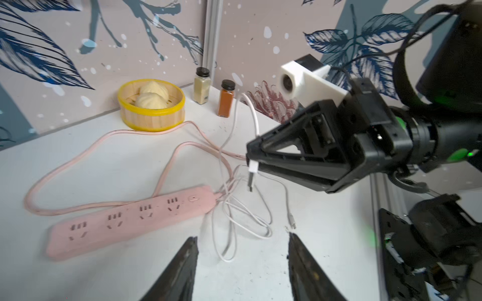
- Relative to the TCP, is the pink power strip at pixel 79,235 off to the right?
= no
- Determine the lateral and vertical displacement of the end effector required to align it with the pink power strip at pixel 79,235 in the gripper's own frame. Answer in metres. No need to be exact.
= left by 0.22, down by 0.12
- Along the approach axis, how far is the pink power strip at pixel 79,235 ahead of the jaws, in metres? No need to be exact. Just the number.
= 0.10
